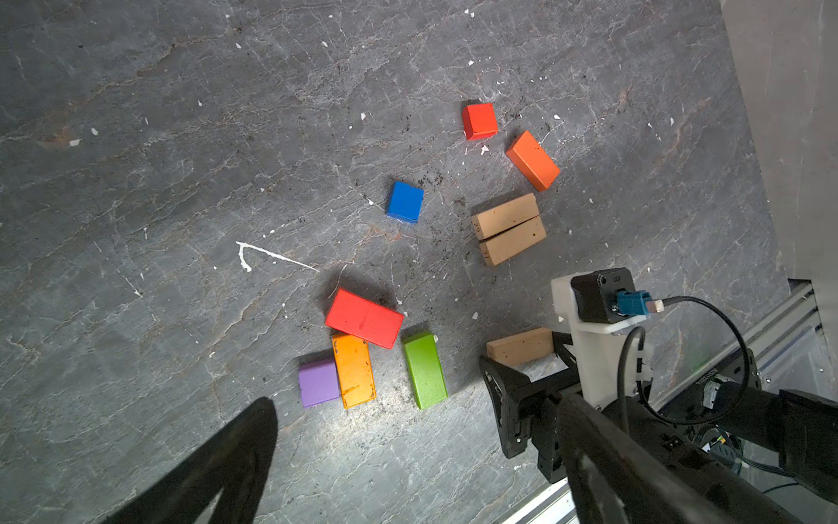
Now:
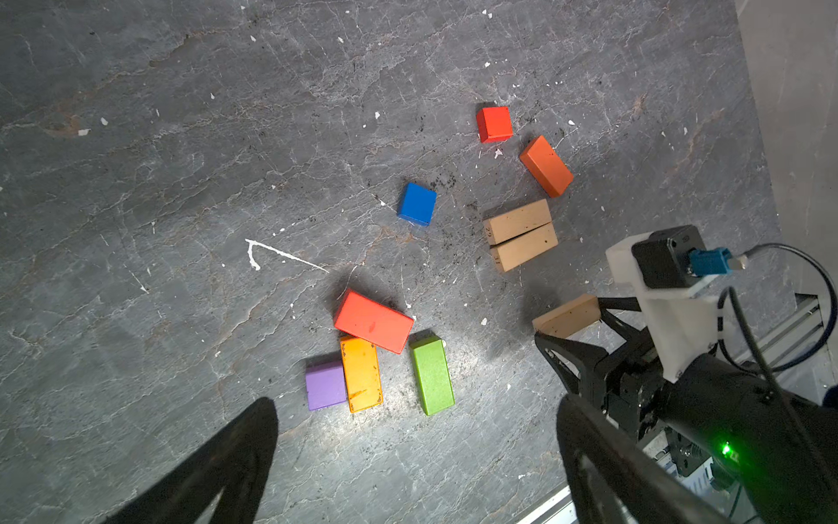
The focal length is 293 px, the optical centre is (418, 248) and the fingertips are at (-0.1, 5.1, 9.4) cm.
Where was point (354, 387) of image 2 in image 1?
[347, 383]
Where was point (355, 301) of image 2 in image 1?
[346, 299]
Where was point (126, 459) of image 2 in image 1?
[125, 459]
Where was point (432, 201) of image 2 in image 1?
[420, 199]
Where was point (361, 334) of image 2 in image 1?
[352, 331]
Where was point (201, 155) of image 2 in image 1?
[191, 161]
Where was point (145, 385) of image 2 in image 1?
[142, 387]
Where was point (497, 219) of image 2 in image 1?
[484, 215]
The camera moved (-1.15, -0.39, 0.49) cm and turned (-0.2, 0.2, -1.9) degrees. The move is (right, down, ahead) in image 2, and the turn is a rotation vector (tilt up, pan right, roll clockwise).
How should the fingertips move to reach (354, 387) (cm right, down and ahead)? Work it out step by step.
Same point in image 1: (347, 383)
Lens distortion: small
With the camera's turn undone = (347, 383) rotated by (0.2, -0.2, 1.9) degrees = (342, 379)
Parallax in x = 342 - 354 = -12 px
Pixels from centre = 342 - 418 = -76 px
Depth = (focal length * move right - pixels from centre * move ahead) / parallax = (293 * (-1.15) - (-76) * 0.49) / (-12) = (-336.95 - (-37.24)) / (-12) = -299.71 / (-12) = 25.0 cm
Right of the camera: about -5.5 cm
Down from the camera: about 11.1 cm
From the fingertips = (right, down, depth) - fingertips = (-5.5, 11.1, 25.0) - (-0.1, 5.1, 9.4) = (-5.4, 6.0, 15.6) cm
Between the fingers? no
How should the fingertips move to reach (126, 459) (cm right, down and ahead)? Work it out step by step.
Same point in image 1: (125, 459)
Lens distortion: small, but non-square pixels can throw off triangulation
Estimated depth: about 21.2 cm
Right of the camera: about -21.1 cm
Down from the camera: about 14.3 cm
From the fingertips = (right, down, depth) - fingertips = (-21.1, 14.3, 21.2) - (-0.1, 5.1, 9.4) = (-21.0, 9.2, 11.8) cm
Between the fingers? no
